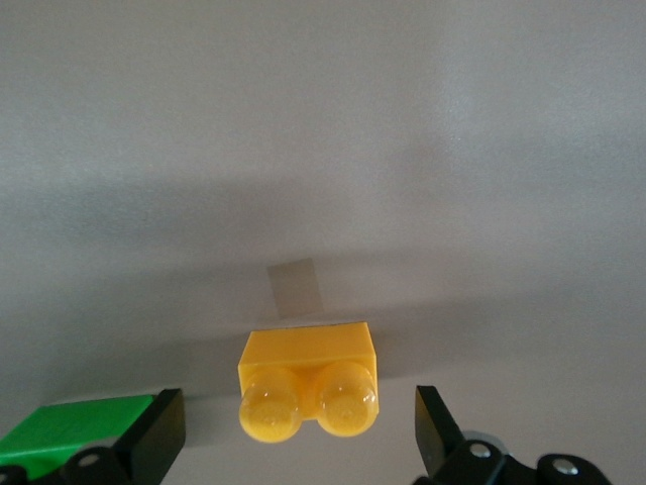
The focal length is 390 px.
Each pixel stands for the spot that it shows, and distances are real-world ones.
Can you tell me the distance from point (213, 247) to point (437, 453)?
0.143 m

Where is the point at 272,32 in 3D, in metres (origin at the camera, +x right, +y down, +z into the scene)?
(-0.026, -0.103, 0.187)

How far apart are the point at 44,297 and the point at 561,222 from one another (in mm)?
281

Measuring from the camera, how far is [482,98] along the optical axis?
7.73 inches

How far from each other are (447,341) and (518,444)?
0.082 meters

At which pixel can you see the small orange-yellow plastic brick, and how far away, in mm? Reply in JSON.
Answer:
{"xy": [308, 381], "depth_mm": 184}

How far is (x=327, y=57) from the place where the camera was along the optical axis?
0.190 m

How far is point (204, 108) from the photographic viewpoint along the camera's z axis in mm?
193

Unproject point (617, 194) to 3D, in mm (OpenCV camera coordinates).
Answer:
(156, -28, 207)

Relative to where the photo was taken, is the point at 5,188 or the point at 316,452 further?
the point at 316,452

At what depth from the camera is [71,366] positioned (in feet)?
0.709

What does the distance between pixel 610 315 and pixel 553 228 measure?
6.3cm

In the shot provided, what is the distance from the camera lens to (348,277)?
21.2 centimetres

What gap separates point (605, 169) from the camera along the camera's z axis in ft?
0.671

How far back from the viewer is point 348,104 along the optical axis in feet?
0.639

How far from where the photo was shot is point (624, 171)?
20.5cm

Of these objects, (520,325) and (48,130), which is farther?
(520,325)
